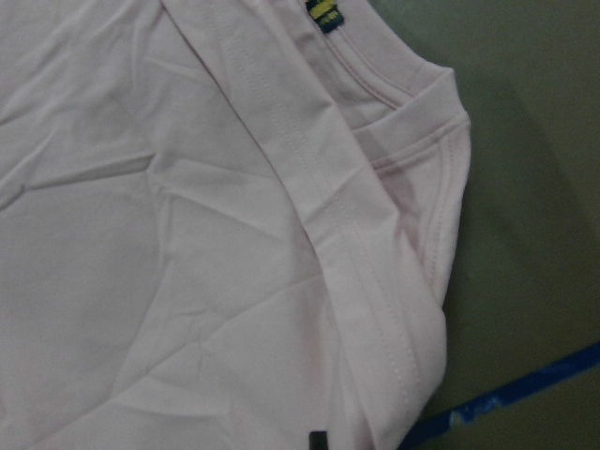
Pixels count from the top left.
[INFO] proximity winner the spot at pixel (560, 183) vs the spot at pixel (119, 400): The spot at pixel (560, 183)
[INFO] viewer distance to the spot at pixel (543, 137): 19.4 centimetres
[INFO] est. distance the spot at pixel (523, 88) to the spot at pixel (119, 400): 25.3 centimetres
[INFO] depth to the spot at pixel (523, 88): 19.3 centimetres
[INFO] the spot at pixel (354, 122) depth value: 20.7 centimetres
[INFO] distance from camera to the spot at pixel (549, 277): 19.9 centimetres
